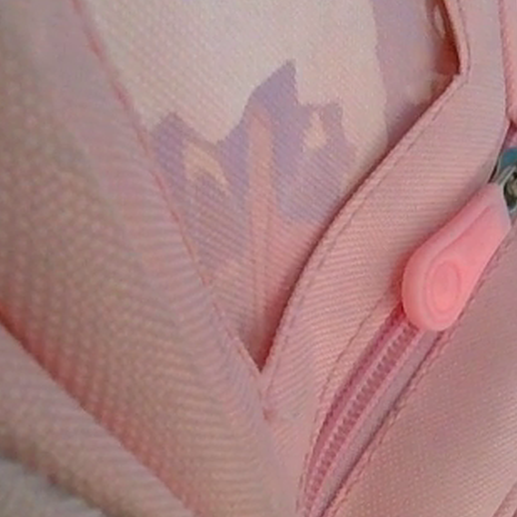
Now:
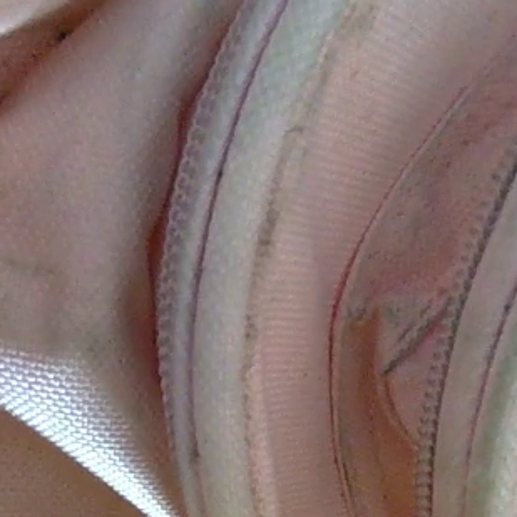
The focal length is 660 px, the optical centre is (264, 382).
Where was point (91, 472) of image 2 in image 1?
out of view
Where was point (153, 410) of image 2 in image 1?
out of view
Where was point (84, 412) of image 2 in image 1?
out of view
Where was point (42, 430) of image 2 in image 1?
out of view
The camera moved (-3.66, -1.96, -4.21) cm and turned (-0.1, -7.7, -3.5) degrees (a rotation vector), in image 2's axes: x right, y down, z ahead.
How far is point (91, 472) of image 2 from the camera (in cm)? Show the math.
Match in image 1: out of view, so can't triangulate
Depth by eye ≈ 8.8 cm
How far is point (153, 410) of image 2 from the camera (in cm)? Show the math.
Match in image 1: out of view, so can't triangulate
Depth by eye ≈ 8.5 cm
